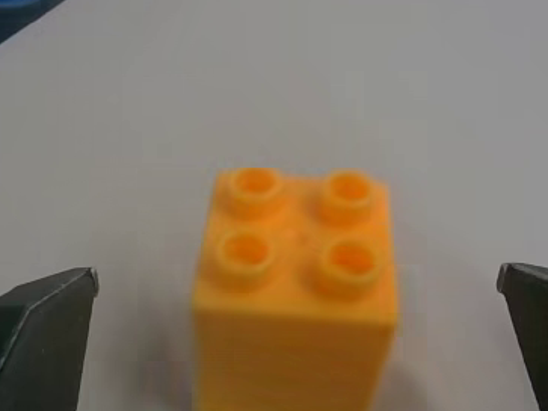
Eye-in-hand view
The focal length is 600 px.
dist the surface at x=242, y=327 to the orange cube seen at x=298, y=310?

0.9cm

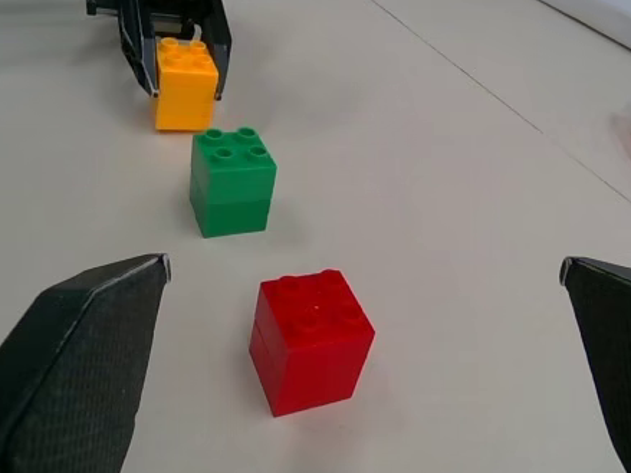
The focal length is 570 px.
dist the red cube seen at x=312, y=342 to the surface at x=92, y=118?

21.2cm

